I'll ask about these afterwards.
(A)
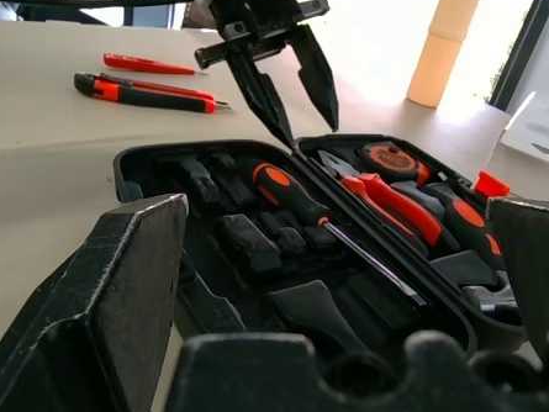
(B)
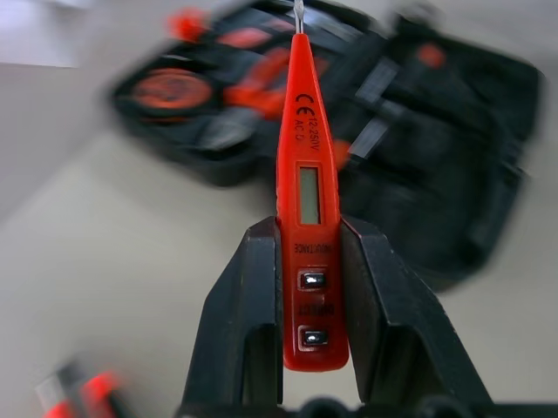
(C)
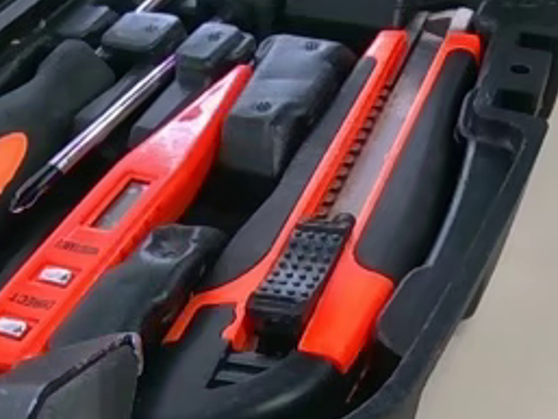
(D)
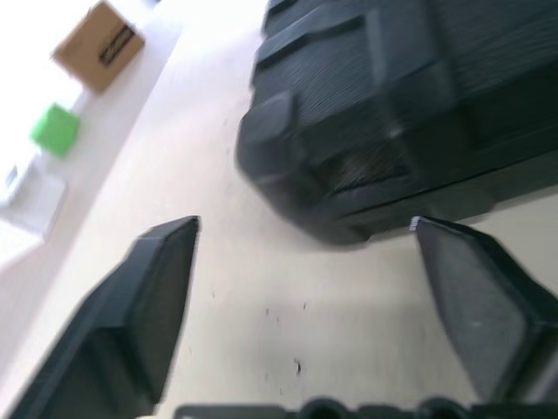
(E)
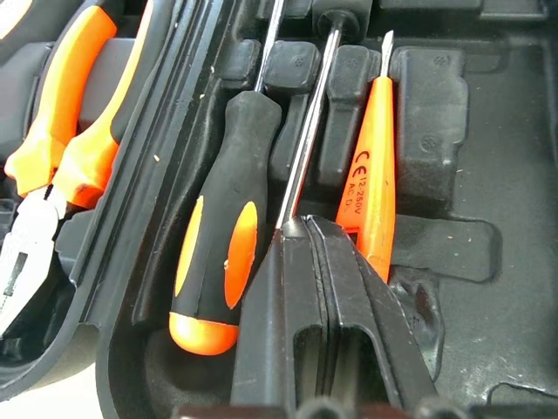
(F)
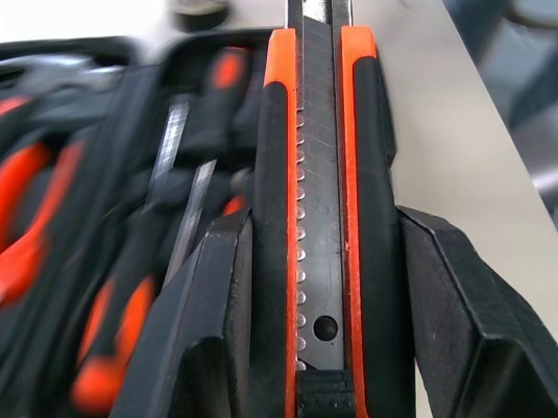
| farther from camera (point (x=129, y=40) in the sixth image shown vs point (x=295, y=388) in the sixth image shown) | Point (x=129, y=40) in the sixth image shown. |
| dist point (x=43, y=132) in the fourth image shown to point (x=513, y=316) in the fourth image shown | 519 mm. |
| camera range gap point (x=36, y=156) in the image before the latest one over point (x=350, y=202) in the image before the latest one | 21 mm. |
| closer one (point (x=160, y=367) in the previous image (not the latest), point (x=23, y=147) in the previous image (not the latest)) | Point (x=160, y=367) in the previous image (not the latest). |
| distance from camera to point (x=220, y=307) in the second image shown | 63 mm. |
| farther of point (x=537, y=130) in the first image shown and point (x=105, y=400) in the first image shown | Point (x=537, y=130) in the first image shown. |
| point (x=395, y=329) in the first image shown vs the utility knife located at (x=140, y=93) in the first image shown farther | The utility knife located at (x=140, y=93) in the first image shown. |
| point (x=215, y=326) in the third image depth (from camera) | 158 mm. |
